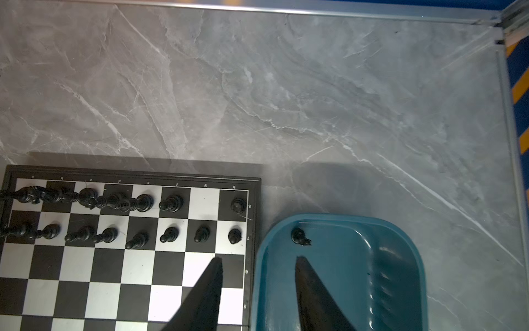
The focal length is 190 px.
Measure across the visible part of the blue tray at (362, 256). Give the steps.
True size ≈ 16.3 cm
Opposite edges: (255, 272), (423, 272)
Size in pixels = 423 - 255 = 168 px
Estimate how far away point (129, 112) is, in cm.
26.3
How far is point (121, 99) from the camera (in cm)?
26.5
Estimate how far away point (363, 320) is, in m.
0.230
